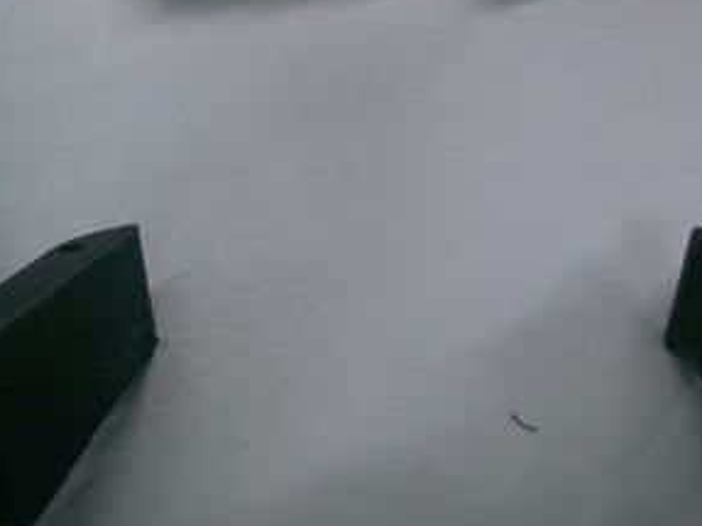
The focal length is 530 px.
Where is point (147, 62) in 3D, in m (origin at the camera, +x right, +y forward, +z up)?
(-0.046, 0.123, 0.046)

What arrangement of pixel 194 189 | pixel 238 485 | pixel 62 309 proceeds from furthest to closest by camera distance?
pixel 194 189, pixel 238 485, pixel 62 309

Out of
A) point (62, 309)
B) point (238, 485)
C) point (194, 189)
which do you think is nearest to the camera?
point (62, 309)

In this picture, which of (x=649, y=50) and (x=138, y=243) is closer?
(x=138, y=243)

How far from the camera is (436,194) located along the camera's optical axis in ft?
0.35

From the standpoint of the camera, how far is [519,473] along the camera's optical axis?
8.7cm

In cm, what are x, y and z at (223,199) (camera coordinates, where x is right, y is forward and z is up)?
(-2.6, 10.8, 1.3)

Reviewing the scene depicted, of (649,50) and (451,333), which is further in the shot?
(649,50)

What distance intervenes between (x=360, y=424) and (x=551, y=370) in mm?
35

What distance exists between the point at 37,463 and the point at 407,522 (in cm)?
5.3

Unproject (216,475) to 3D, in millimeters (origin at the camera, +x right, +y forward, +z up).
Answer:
(-22, 88, -35)

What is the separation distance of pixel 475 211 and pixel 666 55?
6.5 cm

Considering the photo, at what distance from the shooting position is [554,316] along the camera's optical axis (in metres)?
0.10

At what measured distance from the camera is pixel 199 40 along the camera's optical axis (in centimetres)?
12.5

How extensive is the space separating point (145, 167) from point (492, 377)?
81 mm

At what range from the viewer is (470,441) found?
3.50 inches

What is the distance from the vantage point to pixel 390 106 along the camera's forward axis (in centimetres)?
11.7

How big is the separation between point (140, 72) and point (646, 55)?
11.8cm

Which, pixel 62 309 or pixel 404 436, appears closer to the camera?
pixel 62 309

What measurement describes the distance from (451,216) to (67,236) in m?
0.07

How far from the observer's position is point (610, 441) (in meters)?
0.09

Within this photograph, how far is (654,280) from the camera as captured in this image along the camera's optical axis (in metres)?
0.10

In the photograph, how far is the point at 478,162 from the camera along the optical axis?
4.36 inches
